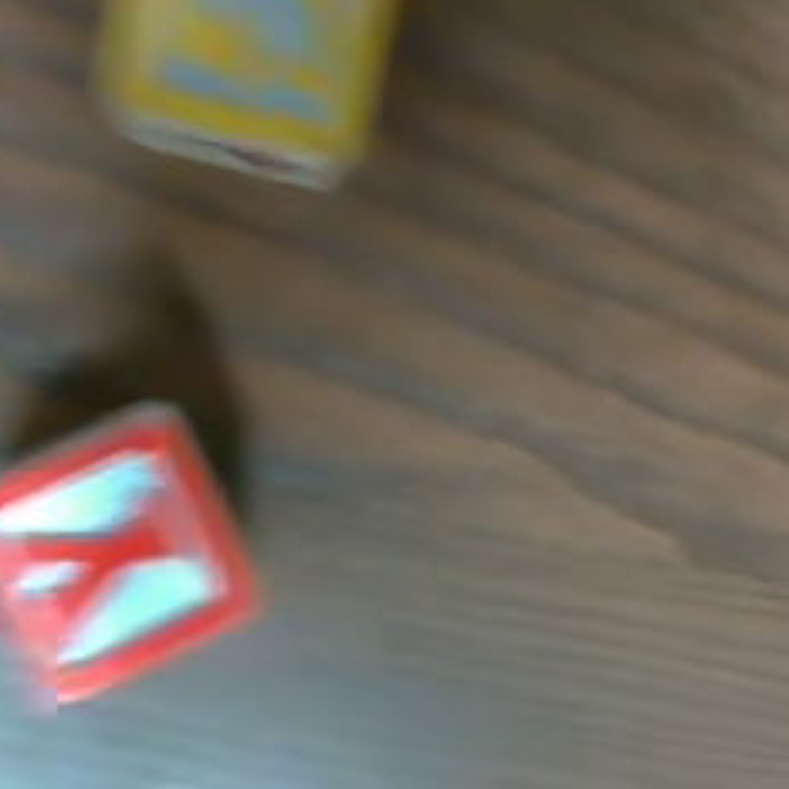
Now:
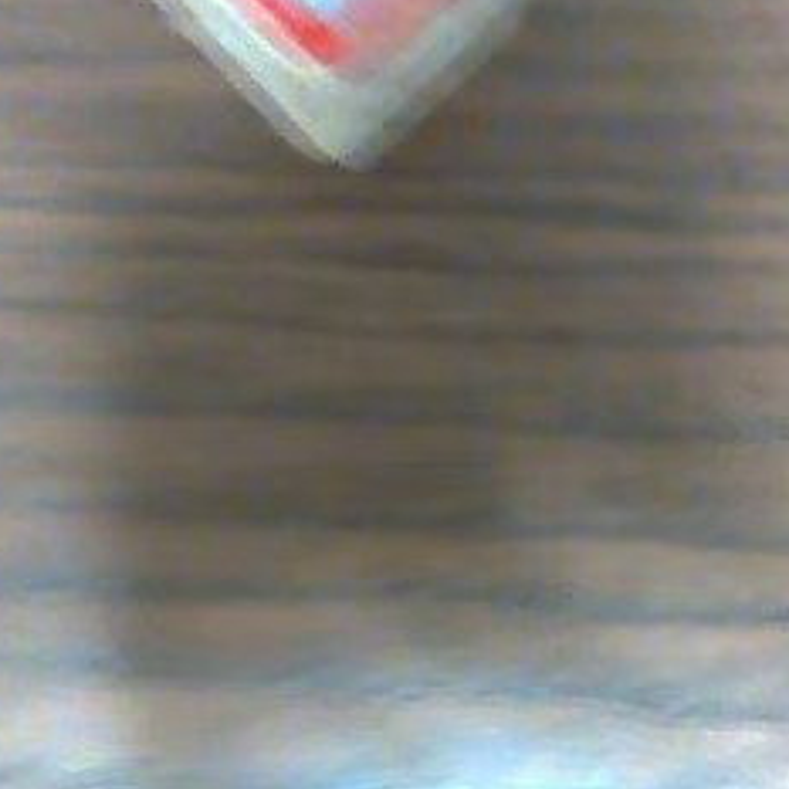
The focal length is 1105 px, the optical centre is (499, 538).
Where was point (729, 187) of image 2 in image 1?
out of view
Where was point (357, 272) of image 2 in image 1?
out of view
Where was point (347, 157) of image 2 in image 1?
out of view
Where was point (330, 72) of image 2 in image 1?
out of view
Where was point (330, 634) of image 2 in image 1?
out of view
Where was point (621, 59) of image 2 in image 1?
out of view
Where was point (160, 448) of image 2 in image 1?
out of view
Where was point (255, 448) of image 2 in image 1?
out of view
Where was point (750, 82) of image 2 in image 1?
out of view
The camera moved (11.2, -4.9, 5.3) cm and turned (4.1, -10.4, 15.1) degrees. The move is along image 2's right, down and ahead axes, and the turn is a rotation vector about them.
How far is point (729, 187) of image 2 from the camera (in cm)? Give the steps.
In image 1: out of view, so can't triangulate
Estimated depth ≈ 13.7 cm
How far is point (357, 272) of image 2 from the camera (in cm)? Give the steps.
In image 1: out of view, so can't triangulate
Estimated depth ≈ 13.2 cm
